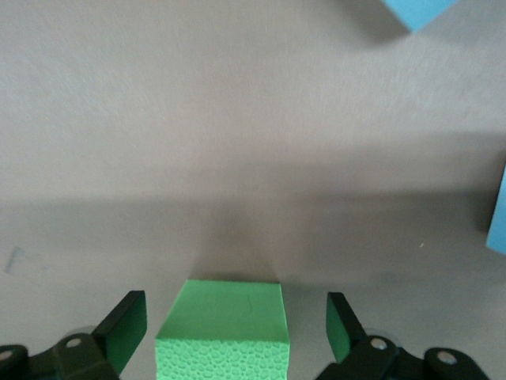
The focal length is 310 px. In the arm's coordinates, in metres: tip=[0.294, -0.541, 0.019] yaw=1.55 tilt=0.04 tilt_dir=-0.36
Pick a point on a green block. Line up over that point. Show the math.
Green block: at (222, 343)
Going straight down, the gripper lands at: (236, 309)
Gap right in the picture ≈ -0.004 m
Gap up in the picture ≈ 0.002 m
Picture right, in the arm's axes = (cos(yaw), sin(yaw)) = (cos(1.55), sin(1.55)) = (0.021, 1.000)
Picture up, in the arm's axes = (-sin(yaw), cos(yaw)) = (-1.000, 0.021)
Move = gap right × picture right + gap up × picture up = -0.004 × (0.021, 1.000) + 0.002 × (-1.000, 0.021) = (-0.002, -0.004) m
Goal = tip + move = (0.294, -0.541) + (-0.002, -0.004) = (0.292, -0.545) m
Length of the move = √((-0.002)² + (-0.004)²) = 0.004 m
Lined up before moving (within 0.02 m)? 0.004 < 0.02, so yes
